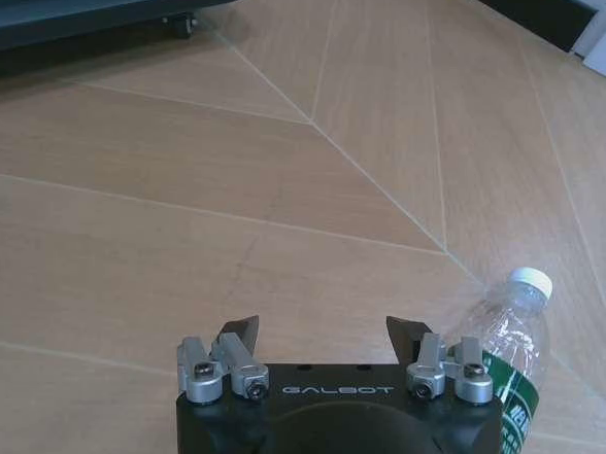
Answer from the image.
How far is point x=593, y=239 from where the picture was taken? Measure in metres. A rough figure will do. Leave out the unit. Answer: 0.40
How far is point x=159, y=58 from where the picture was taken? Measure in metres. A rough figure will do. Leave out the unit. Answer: 0.49
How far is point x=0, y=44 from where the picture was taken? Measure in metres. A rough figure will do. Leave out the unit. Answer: 0.36
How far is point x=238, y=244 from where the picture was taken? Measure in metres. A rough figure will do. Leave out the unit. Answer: 0.35
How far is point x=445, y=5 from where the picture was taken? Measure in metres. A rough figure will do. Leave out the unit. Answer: 0.68
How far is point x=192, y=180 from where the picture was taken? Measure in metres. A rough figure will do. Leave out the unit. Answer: 0.39
